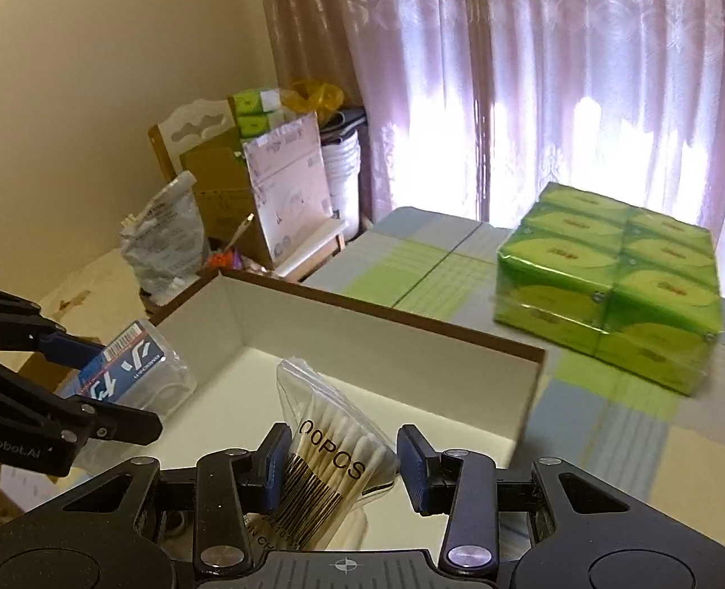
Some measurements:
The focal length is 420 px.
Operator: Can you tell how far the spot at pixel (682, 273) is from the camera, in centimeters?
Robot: I'd say 36.2 centimeters.
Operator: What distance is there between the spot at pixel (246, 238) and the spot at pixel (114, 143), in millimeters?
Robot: I get 759 millimeters.
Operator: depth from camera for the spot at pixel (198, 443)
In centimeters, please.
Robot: I'd estimate 37.4 centimeters.
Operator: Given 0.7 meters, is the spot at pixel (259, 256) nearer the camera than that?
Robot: no
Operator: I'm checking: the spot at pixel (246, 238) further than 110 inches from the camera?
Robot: no
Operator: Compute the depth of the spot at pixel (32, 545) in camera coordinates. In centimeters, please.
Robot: Its depth is about 4.3 centimeters.
